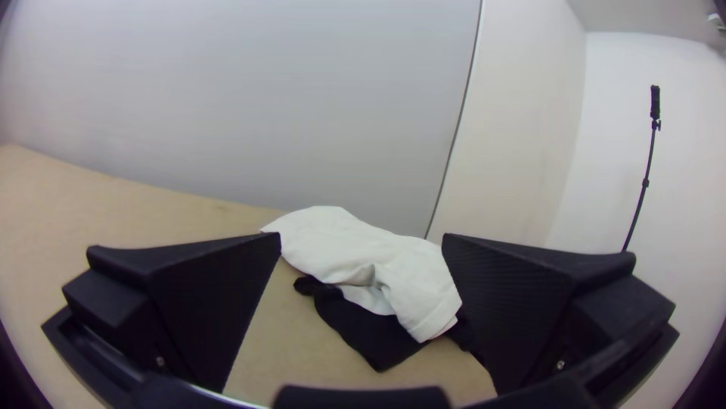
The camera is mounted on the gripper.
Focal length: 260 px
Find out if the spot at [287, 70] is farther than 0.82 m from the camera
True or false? false
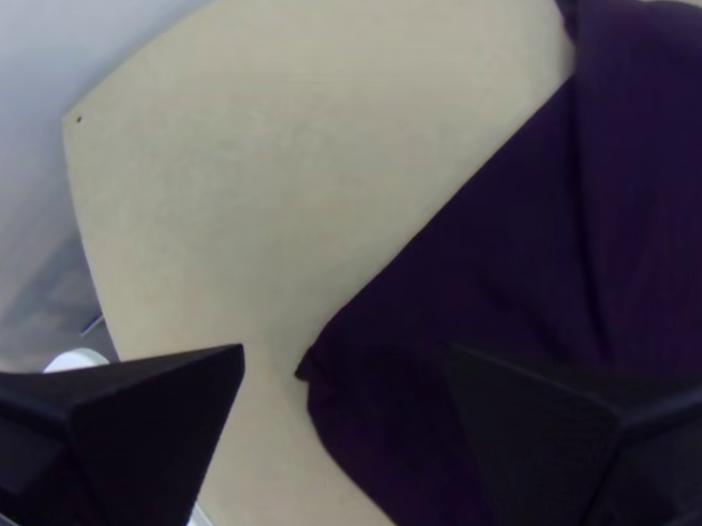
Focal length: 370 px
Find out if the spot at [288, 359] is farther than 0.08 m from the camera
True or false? true
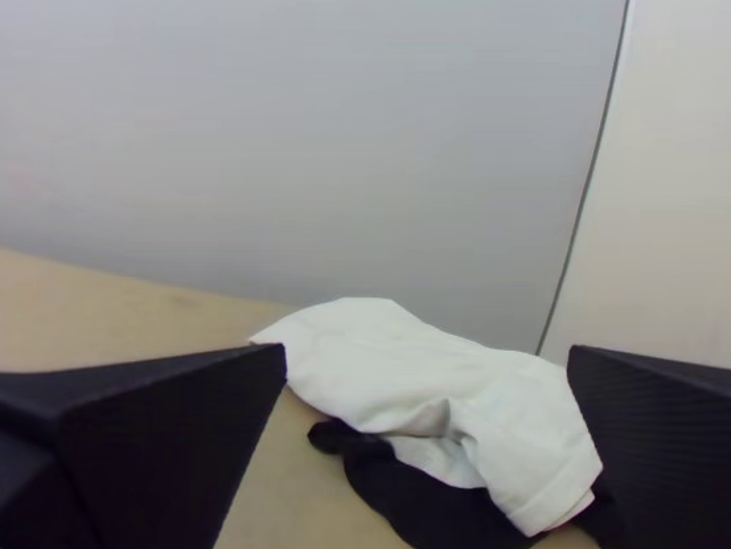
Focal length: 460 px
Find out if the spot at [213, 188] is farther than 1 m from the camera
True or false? false
